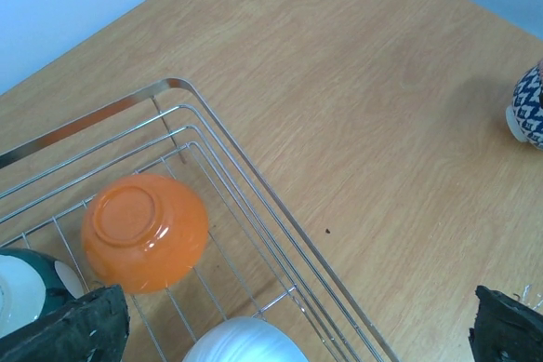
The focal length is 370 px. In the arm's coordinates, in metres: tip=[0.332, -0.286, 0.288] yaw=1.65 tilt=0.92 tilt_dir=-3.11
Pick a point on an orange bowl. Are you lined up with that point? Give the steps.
Orange bowl: at (145, 223)
Going straight down, the gripper lands at: (280, 343)
Gap right in the image ≈ -0.115 m
Gap up in the image ≈ 0.089 m
Image right, in the arm's axes = (cos(yaw), sin(yaw)) = (cos(1.65), sin(1.65)) = (-0.079, 0.997)
Image up, in the arm's axes = (-sin(yaw), cos(yaw)) = (-0.997, -0.079)
Move = gap right × image right + gap up × image up = -0.115 × (-0.079, 0.997) + 0.089 × (-0.997, -0.079) = (-0.080, -0.122) m
Target = tip + move = (0.332, -0.286) + (-0.080, -0.122) = (0.252, -0.408) m
Distance to move = √((-0.080)² + (-0.122)²) = 0.146 m
Lined up (within 0.02 m)? 0.146 ≥ 0.02, so no
